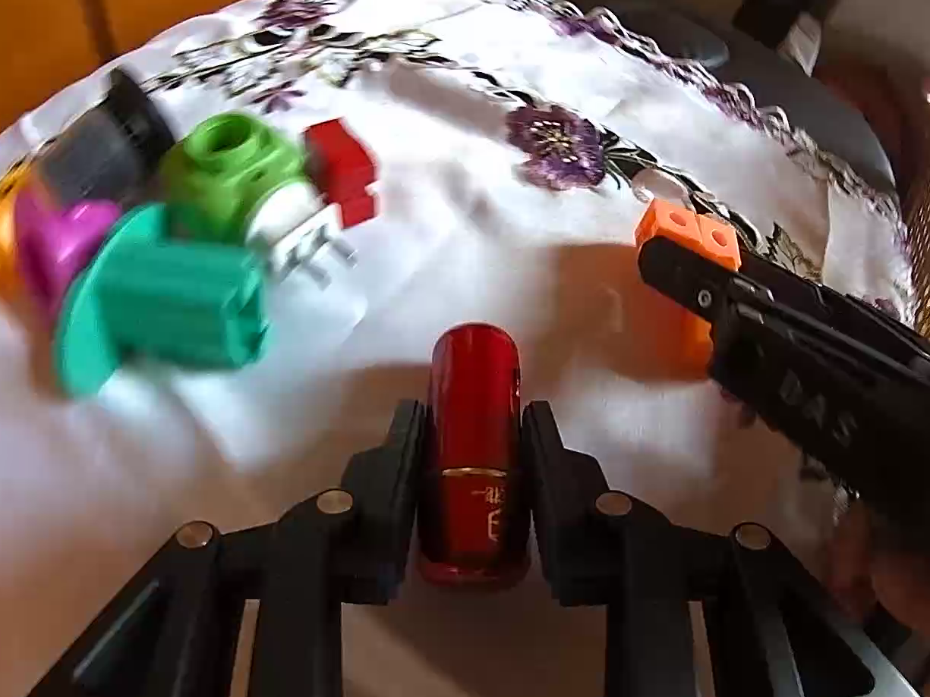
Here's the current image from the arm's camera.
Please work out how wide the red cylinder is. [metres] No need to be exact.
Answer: around 0.02 m
